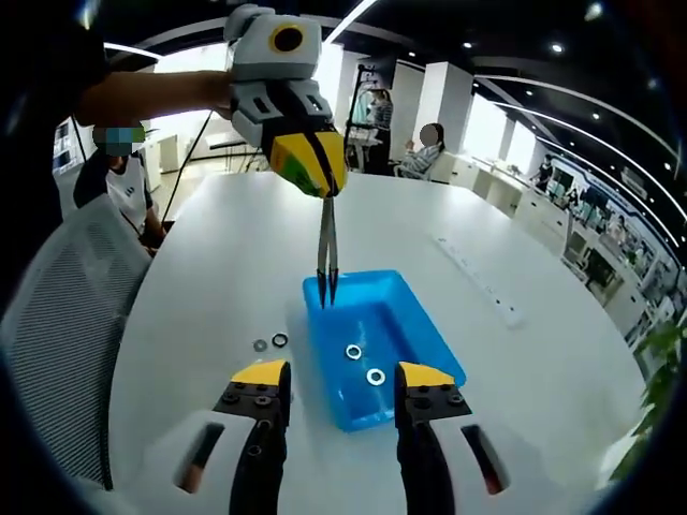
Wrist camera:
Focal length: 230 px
What depth would a depth sensor at the camera report for the container floor @ 353,351 in cm?
=> about 23.9 centimeters
What depth would a depth sensor at the camera report for the spot at pixel 464,282 in cm?
=> about 37.4 centimeters
What depth would a depth sensor at the camera report for the spot at pixel 398,140 in cm?
=> about 374.2 centimeters
What depth would a depth sensor at the camera report for the spot at pixel 305,128 in cm?
=> about 13.6 centimeters
What depth would a depth sensor at the camera report for the spot at pixel 505,142 in cm?
=> about 383.8 centimeters
What depth would a depth sensor at the camera report for the spot at pixel 253,407 in cm?
=> about 6.7 centimeters
How far is the container floor @ 353,351 from the spot at pixel 305,128 in cm?
=> about 22.1 centimeters
